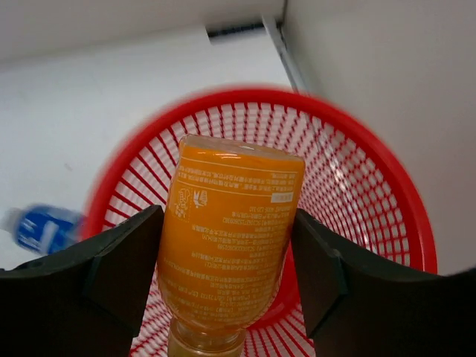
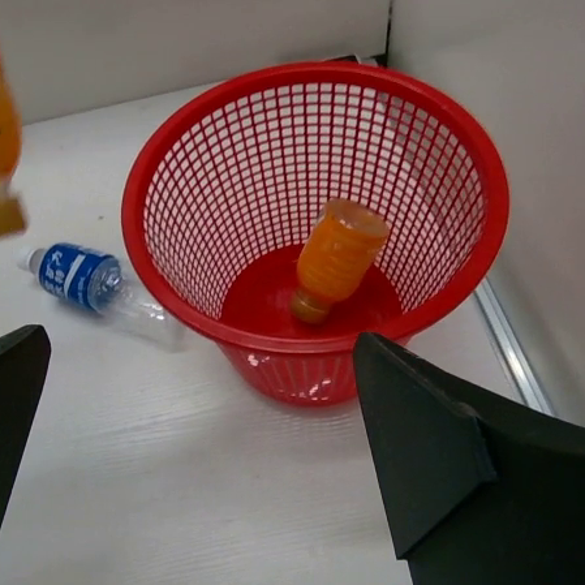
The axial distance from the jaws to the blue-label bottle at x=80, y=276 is 0.265 m.
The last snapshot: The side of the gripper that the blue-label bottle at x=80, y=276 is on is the left.
